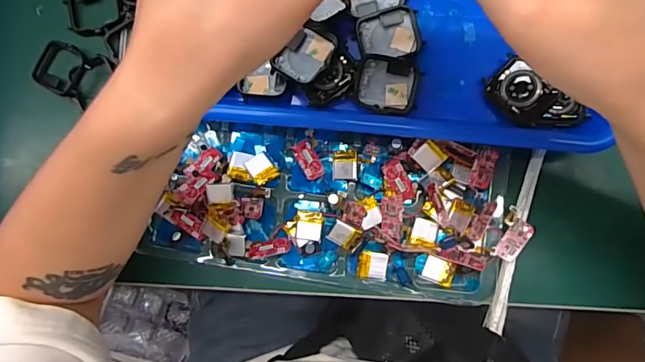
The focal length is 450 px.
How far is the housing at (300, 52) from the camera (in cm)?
30.9
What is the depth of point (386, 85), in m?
0.310
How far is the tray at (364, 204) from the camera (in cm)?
31.9
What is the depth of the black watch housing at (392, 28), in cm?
31.7
